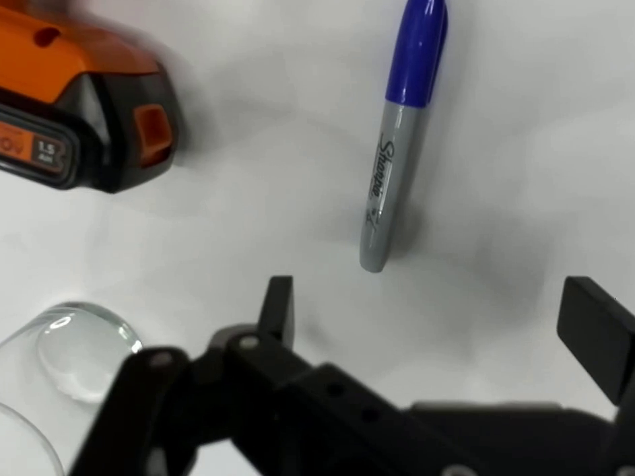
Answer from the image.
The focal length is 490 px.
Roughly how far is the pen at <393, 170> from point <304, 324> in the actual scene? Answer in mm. Straight line: 103 millimeters.
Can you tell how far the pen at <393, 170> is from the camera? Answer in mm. Close to 228 millimeters.
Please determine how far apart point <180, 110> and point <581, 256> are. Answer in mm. 207 millimeters or so.
